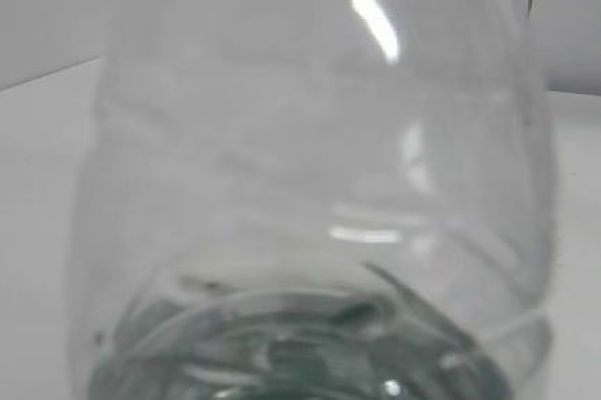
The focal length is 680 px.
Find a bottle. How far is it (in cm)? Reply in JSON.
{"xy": [312, 239], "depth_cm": 31.3}
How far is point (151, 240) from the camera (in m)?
0.309
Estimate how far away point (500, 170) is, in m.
0.397
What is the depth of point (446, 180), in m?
0.378
